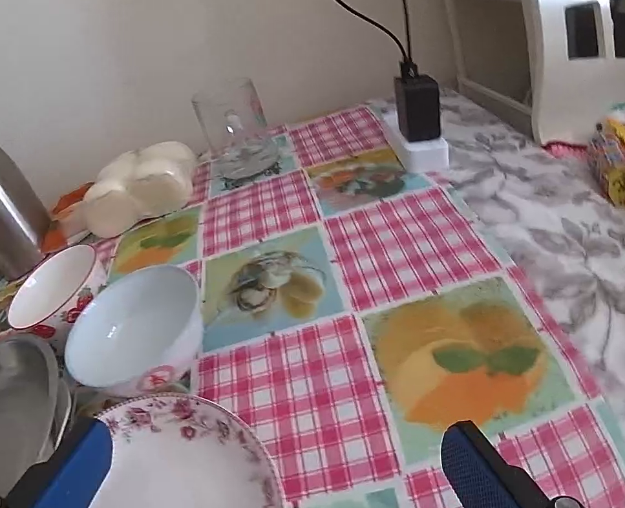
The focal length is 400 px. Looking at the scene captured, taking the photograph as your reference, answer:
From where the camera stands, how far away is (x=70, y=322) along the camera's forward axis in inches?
11.48

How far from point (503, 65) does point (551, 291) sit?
1.779 ft

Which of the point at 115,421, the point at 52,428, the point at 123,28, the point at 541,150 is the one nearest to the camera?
the point at 52,428

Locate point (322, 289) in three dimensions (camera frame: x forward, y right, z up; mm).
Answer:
(312, 8, -28)

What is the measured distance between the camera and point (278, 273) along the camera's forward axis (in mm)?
340

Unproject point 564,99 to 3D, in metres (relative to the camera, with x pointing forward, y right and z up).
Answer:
(0.382, 0.304, 0.193)

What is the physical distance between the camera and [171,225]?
0.449 metres

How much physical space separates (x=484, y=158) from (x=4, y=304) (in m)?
0.653

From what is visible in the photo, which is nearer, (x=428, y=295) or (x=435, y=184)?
(x=428, y=295)

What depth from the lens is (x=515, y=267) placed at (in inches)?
11.08

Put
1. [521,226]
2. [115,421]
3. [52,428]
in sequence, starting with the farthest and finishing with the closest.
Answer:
1. [521,226]
2. [115,421]
3. [52,428]

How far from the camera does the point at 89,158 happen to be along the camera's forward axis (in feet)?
1.991

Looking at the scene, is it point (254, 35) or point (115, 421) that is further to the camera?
point (254, 35)

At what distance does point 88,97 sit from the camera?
1.803ft

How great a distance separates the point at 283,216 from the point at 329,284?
11.2 cm

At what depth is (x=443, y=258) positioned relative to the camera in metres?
0.308

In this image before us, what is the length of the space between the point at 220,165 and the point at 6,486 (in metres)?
0.446

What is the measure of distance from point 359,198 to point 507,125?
0.837ft

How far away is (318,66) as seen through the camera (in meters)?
0.607

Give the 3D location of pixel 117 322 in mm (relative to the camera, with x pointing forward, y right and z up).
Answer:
(290, -158, -53)

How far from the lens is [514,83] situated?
0.629 m

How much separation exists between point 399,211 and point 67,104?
1.848 ft
